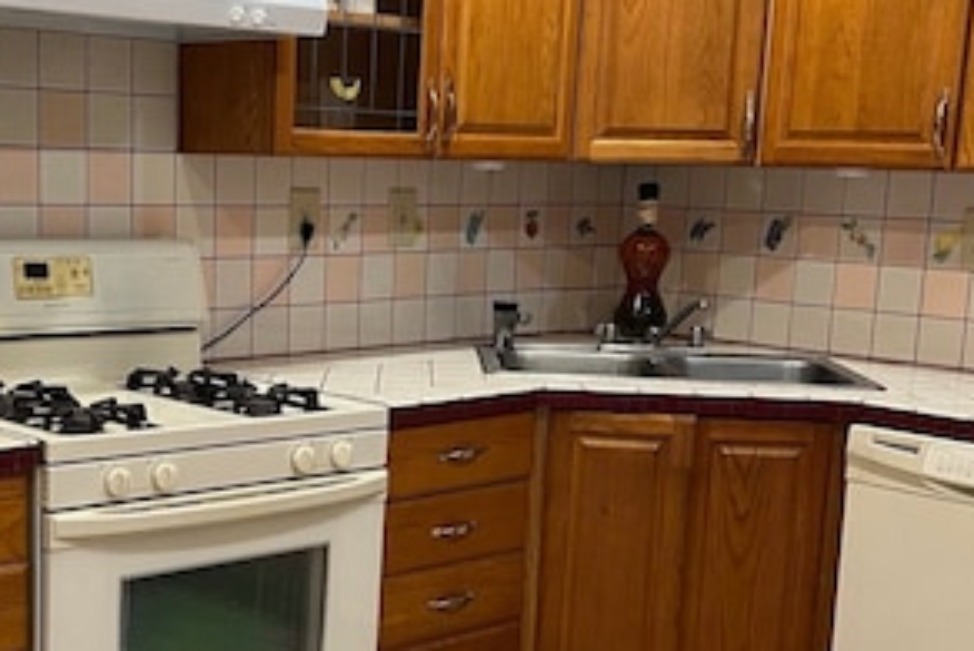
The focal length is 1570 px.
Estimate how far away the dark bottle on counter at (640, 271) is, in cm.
385.2
